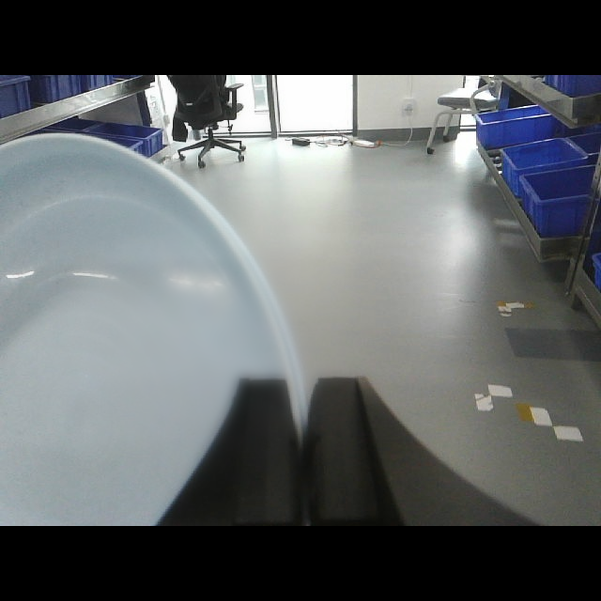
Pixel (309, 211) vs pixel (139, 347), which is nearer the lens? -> pixel (139, 347)
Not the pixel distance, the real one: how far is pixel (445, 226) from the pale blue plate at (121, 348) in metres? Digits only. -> 2.68
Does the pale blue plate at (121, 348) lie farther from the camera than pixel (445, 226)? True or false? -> false
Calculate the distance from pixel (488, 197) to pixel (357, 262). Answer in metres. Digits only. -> 1.21
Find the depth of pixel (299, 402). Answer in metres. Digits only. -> 0.10
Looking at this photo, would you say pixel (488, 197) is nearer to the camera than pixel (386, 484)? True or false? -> false
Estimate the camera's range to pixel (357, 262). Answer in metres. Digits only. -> 2.34
